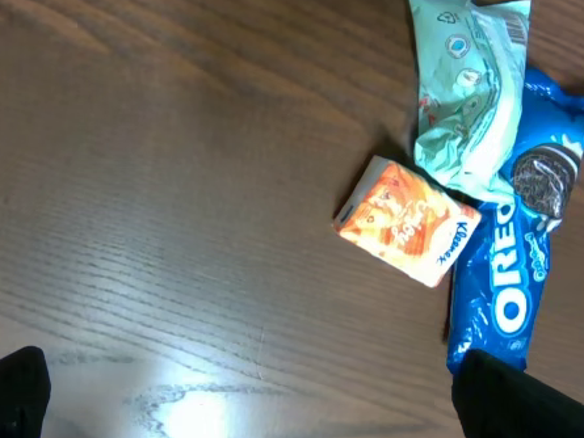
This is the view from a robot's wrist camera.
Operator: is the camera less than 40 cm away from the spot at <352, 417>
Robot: Yep
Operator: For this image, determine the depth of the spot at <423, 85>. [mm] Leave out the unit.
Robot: 268
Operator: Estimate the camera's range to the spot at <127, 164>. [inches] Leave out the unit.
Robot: 9.9
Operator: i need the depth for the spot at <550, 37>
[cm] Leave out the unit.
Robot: 28.6
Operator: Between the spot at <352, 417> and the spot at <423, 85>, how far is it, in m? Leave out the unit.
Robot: 0.228
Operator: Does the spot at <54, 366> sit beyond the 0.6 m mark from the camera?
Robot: Nope
